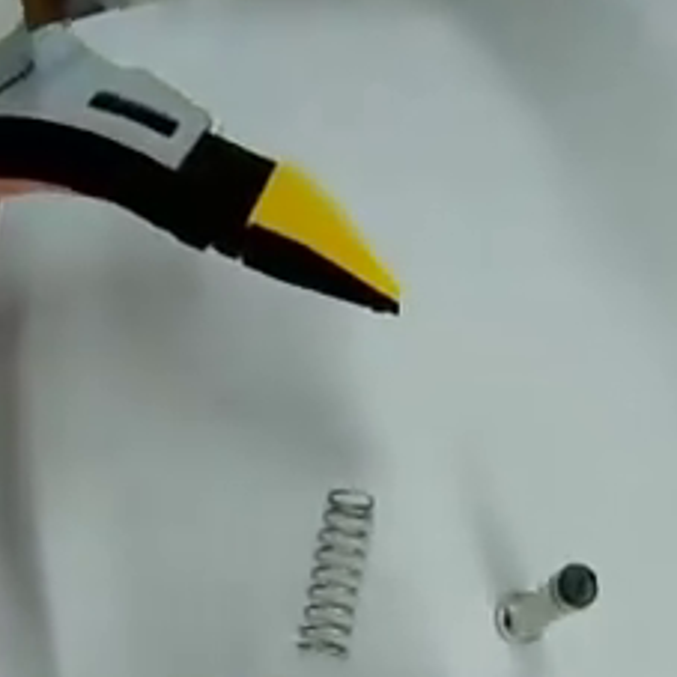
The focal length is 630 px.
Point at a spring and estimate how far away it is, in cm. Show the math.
Position in the image: (326, 627)
Opposite edges: (321, 655), (352, 491)
Size in pixels = √((352 − 321)² + (655 − 491)²) = 167 px
True size ≈ 5.5 cm
Depth = focal length × true size / size in pixels = 630 × 5.5 / 167 = 20.7 cm
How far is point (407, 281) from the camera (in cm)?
25.1
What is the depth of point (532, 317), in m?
0.242
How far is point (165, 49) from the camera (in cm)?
34.3
